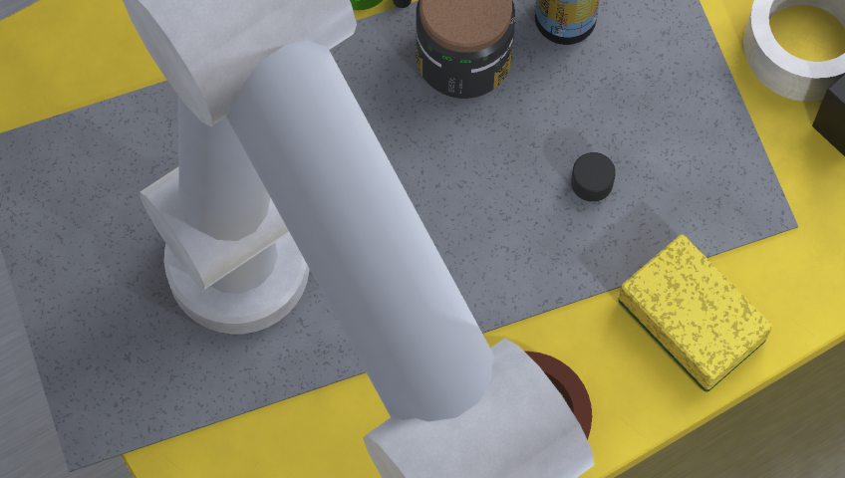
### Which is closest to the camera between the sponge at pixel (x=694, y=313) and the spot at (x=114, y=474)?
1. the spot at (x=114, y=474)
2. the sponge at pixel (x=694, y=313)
2

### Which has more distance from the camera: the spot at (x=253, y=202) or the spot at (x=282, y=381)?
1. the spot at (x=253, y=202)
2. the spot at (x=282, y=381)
2

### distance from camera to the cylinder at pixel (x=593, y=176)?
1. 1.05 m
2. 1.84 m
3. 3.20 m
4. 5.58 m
2

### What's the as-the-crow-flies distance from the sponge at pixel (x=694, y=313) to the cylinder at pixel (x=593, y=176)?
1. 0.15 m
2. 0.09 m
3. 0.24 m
1

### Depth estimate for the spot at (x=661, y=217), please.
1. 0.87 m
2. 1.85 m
2

